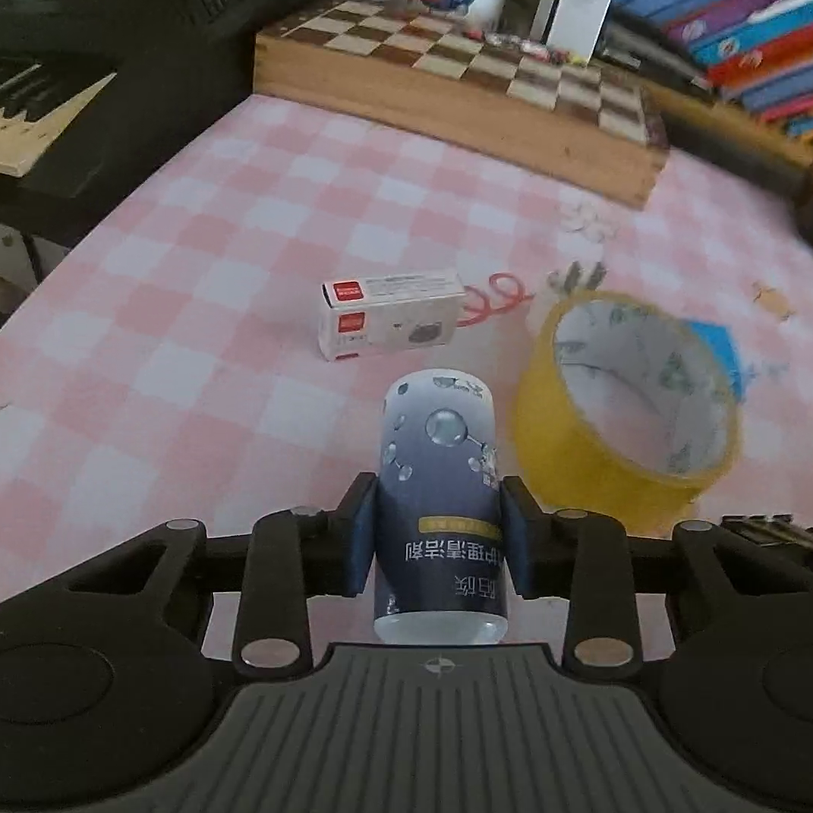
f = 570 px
Input: Longest side of the cardboard box located at x=387, y=313 — how long? Answer in mm.
Output: 59 mm
